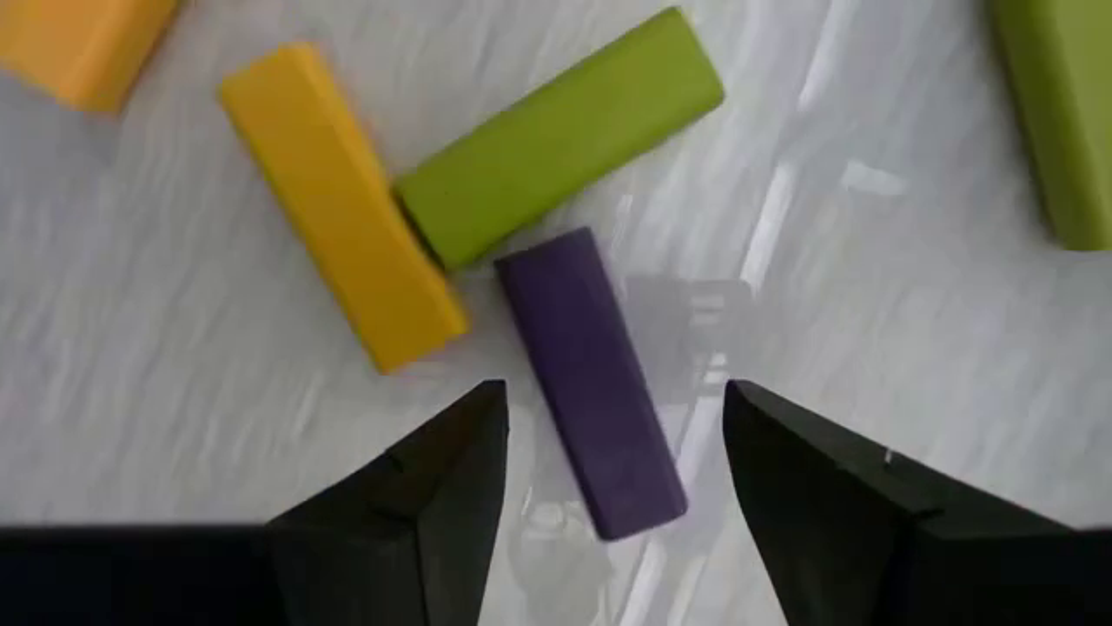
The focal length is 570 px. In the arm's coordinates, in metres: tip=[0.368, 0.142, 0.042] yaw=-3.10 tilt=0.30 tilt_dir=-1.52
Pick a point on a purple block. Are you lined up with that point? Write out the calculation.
Purple block: at (591, 383)
Going straight down, the gripper lands at: (599, 386)
Gap right in the image ≈ -0.001 m
Gap up in the image ≈ 0.000 m
Image right, in the arm's axes = (cos(yaw), sin(yaw)) = (cos(-3.10), sin(-3.10)) = (-0.999, -0.042)
Image up, in the arm's axes = (-sin(yaw), cos(yaw)) = (0.042, -0.999)
Move = gap right × image right + gap up × image up = -0.001 × (-0.999, -0.042) + 0.000 × (0.042, -0.999) = (0.001, 0.000) m
New position = tip + move = (0.368, 0.142) + (0.001, 0.000) = (0.369, 0.142) m
Distance to move = √(0.001² + 0.000²) = 0.001 m
Lined up (within 0.02 m)? 0.001 < 0.02, so yes
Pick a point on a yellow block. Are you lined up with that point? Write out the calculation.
Yellow block: at (339, 199)
Going straight down, the gripper lands at: (599, 386)
Gap right in the image ≈ -0.059 m
Gap up in the image ≈ 0.044 m
Image right, in the arm's axes = (cos(yaw), sin(yaw)) = (cos(-3.10), sin(-3.10)) = (-0.999, -0.042)
Image up, in the arm's axes = (-sin(yaw), cos(yaw)) = (0.042, -0.999)
Move = gap right × image right + gap up × image up = -0.059 × (-0.999, -0.042) + 0.044 × (0.042, -0.999) = (0.061, -0.041) m
New position = tip + move = (0.368, 0.142) + (0.061, -0.041) = (0.429, 0.101) m
Distance to move = √(0.061² + (-0.041)²) = 0.073 m
Lined up (within 0.02 m)? 0.073 ≥ 0.02, so no
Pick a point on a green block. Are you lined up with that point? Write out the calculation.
Green block: at (556, 129)
Going straight down, the gripper lands at: (599, 386)
Gap right in the image ≈ -0.010 m
Gap up in the image ≈ 0.058 m
Image right, in the arm's axes = (cos(yaw), sin(yaw)) = (cos(-3.10), sin(-3.10)) = (-0.999, -0.042)
Image up, in the arm's axes = (-sin(yaw), cos(yaw)) = (0.042, -0.999)
Move = gap right × image right + gap up × image up = -0.010 × (-0.999, -0.042) + 0.058 × (0.042, -0.999) = (0.012, -0.058) m
New position = tip + move = (0.368, 0.142) + (0.012, -0.058) = (0.380, 0.084) m
Distance to move = √(0.012² + (-0.058)²) = 0.059 m
Lined up (within 0.02 m)? 0.059 ≥ 0.02, so no
